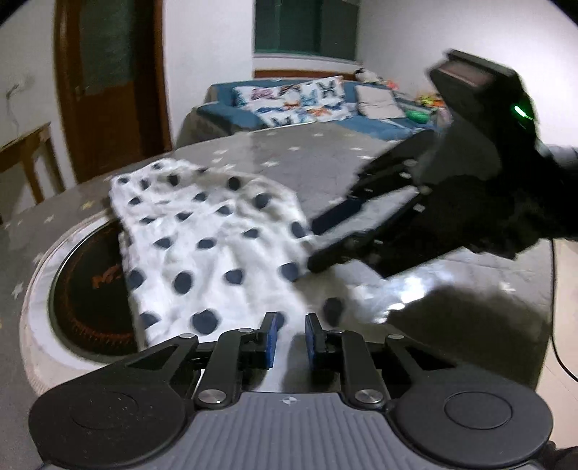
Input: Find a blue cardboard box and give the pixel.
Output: no blue cardboard box visible
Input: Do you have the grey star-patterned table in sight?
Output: yes
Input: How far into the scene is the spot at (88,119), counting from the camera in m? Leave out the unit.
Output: 1.50
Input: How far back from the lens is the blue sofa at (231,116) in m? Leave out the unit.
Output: 1.37
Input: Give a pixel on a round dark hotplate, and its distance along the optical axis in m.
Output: (83,289), 0.22 m
